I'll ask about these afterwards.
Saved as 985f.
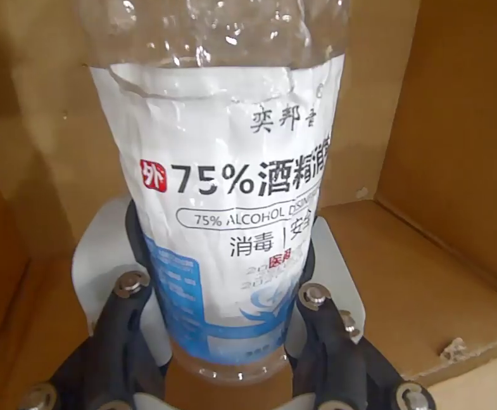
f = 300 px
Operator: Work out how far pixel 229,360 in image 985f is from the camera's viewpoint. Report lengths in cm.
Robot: 10.1
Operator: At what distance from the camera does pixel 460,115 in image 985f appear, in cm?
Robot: 19.7
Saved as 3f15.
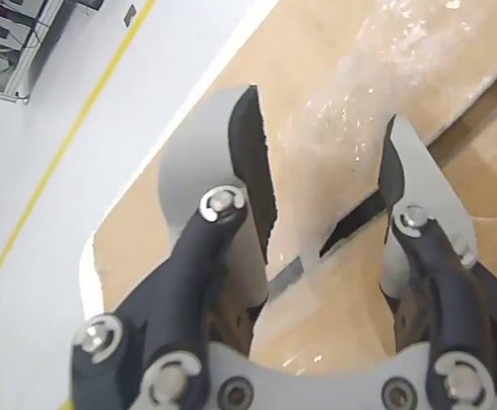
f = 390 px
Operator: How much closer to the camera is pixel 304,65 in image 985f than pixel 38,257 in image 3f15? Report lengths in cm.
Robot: 262.3
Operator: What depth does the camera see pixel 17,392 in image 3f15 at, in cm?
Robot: 264.7
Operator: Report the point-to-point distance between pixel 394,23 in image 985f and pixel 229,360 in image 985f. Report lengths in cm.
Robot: 23.8
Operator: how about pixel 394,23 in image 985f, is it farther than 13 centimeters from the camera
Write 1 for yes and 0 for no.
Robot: 1
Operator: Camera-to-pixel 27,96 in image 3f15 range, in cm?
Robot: 354.0
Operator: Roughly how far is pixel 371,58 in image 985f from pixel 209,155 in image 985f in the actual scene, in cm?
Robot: 20.6
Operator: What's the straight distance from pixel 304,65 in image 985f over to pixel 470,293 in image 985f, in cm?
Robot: 18.6
